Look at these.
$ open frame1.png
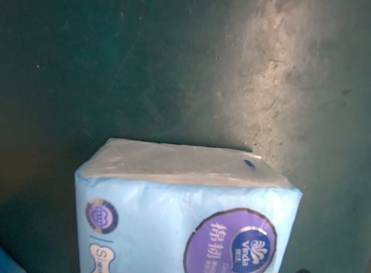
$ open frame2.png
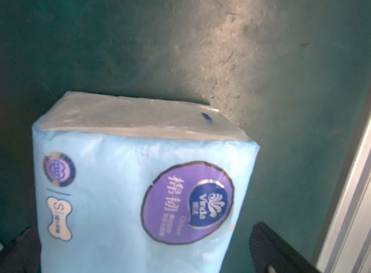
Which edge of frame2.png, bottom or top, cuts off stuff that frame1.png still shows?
Top
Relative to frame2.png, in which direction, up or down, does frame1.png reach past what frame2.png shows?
Up
